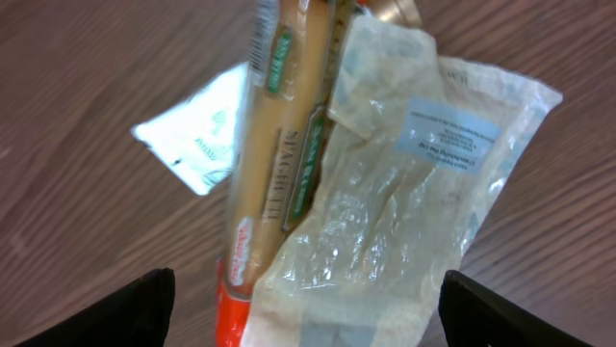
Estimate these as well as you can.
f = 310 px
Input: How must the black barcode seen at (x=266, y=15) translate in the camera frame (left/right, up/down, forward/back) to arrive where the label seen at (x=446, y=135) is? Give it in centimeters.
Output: right: 10.0 cm, down: 5.4 cm, forward: 3.0 cm
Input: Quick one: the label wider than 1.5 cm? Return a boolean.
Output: true
